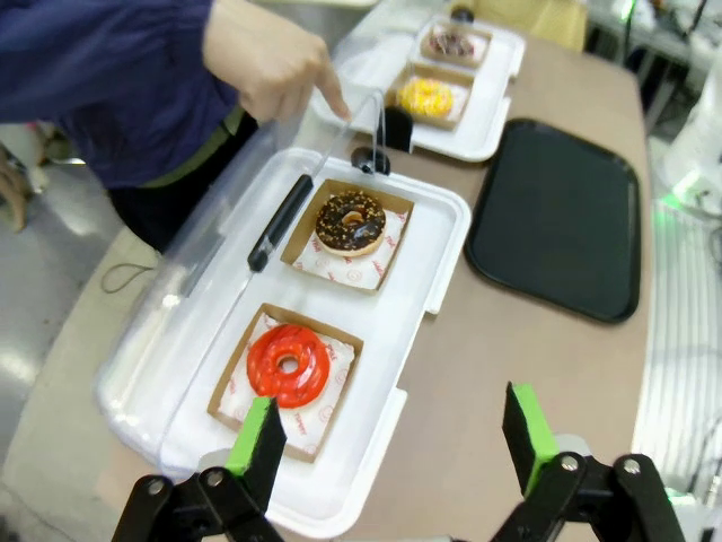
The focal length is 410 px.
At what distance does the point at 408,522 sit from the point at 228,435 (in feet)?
0.709

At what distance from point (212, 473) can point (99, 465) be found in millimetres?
1623

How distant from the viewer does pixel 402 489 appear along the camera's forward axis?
39.2 cm

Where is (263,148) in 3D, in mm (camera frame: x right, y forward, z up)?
(-99, 395, 131)

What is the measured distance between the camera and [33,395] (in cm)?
133.9

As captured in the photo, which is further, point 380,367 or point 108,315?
point 108,315

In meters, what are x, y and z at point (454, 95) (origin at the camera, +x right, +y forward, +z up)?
(0.168, 0.676, 0.327)

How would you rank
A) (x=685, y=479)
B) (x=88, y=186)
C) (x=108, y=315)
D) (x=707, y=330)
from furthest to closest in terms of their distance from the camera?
1. (x=88, y=186)
2. (x=108, y=315)
3. (x=707, y=330)
4. (x=685, y=479)

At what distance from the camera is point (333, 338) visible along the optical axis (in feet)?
1.500

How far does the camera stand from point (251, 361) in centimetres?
42.9

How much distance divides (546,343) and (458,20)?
728 mm

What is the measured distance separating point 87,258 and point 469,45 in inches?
72.38

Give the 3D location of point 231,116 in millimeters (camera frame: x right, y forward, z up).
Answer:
(-243, 704, 301)

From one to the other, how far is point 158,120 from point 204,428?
0.472m

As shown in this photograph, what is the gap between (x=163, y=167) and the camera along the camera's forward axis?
0.647m

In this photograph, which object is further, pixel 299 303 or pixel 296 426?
pixel 299 303

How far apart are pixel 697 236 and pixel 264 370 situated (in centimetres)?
91.9

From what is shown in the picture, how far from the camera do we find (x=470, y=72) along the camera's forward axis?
718mm

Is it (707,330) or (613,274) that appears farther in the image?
(707,330)

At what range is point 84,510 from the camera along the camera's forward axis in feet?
3.697

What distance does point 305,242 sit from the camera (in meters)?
0.528

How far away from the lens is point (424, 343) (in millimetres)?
470

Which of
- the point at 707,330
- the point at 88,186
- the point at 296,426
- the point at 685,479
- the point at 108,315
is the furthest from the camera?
the point at 88,186
